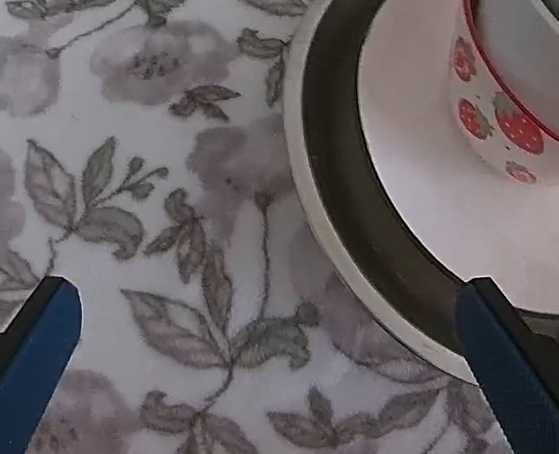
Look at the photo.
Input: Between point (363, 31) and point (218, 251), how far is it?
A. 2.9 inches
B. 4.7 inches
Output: B
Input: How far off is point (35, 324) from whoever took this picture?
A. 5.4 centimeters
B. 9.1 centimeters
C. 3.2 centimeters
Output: B
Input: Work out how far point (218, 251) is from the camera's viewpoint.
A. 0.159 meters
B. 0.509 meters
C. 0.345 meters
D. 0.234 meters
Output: D
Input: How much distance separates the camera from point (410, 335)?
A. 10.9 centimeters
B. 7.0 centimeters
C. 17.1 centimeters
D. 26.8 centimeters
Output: C
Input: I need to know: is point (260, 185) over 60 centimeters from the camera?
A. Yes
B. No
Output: B
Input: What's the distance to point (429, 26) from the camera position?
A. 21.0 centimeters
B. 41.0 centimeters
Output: A
